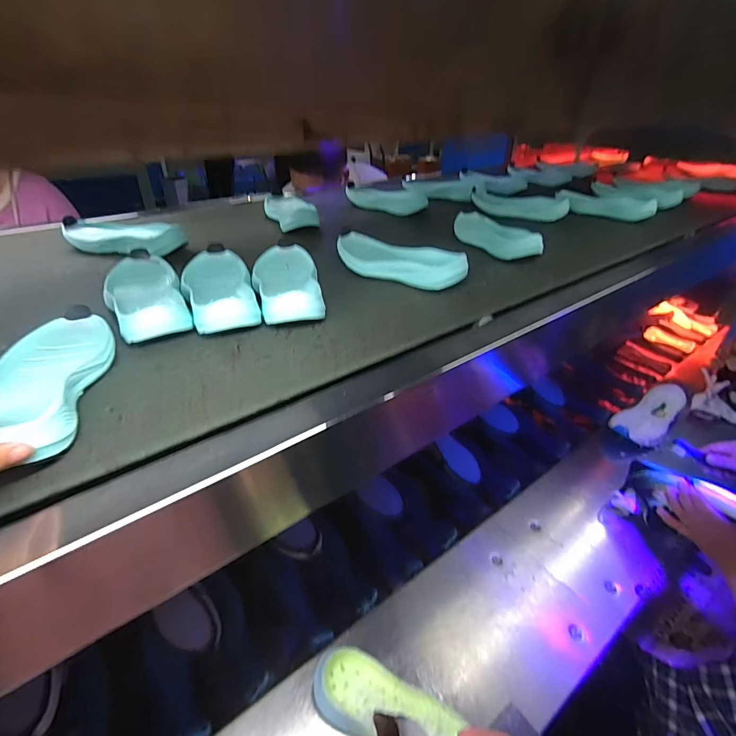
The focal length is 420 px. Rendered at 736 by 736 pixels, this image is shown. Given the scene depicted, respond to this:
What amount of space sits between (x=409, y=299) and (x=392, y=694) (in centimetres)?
50.4

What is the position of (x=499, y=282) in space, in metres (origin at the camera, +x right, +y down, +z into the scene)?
(0.195, -0.126, 0.613)

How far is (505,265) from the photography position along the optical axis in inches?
26.55

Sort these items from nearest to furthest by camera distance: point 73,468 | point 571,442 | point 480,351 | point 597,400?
point 73,468, point 480,351, point 571,442, point 597,400

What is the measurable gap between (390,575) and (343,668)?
0.696 ft

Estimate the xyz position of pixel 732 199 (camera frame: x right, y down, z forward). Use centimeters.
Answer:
(111.7, -51.8, 127.4)

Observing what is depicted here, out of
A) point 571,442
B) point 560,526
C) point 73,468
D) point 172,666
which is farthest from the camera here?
point 571,442

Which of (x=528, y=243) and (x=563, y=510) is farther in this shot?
(x=563, y=510)

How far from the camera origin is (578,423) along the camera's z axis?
44.17 inches

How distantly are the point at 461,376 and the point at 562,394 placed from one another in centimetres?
40.0

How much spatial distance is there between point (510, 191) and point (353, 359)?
88.2 centimetres

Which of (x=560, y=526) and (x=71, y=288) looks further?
(x=560, y=526)

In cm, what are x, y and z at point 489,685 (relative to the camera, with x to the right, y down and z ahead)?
(16.1, 42.1, 55.0)

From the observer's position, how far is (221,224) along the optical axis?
818 millimetres

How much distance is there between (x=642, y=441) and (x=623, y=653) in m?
0.429

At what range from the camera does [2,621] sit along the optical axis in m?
0.520

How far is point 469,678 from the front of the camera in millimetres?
558

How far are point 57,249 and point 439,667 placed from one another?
866 millimetres

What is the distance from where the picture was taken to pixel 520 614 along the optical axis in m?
0.627

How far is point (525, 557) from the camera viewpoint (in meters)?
0.705

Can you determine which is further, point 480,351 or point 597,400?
point 597,400

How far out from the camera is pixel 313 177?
1.286m

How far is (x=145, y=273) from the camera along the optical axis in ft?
1.828
